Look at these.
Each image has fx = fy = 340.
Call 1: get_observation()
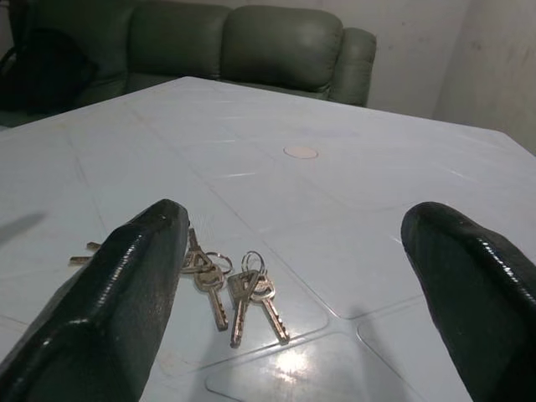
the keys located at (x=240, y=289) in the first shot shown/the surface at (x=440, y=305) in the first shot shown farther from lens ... the keys located at (x=240, y=289) in the first shot shown
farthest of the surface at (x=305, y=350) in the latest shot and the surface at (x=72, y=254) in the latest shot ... the surface at (x=72, y=254) in the latest shot
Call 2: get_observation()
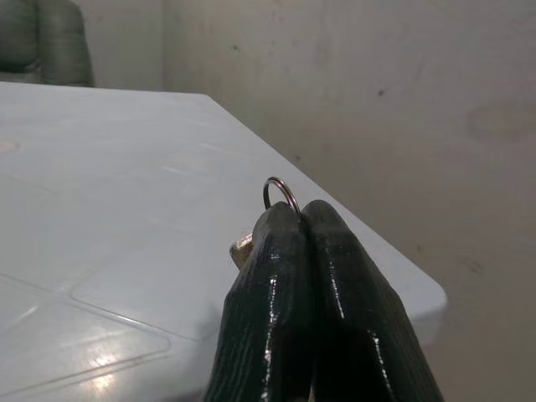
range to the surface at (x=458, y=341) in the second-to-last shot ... 8 cm
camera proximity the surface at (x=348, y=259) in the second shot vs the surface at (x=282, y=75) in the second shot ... the surface at (x=348, y=259) in the second shot
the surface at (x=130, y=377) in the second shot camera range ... 18 cm
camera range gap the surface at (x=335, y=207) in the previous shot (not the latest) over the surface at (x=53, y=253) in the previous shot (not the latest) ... 10 cm
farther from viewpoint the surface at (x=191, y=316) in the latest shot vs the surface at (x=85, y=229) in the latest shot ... the surface at (x=85, y=229) in the latest shot
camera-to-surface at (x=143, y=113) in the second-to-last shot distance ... 55 cm
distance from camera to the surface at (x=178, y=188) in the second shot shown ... 39 cm
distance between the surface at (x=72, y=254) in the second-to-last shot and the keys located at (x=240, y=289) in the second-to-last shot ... 12 cm
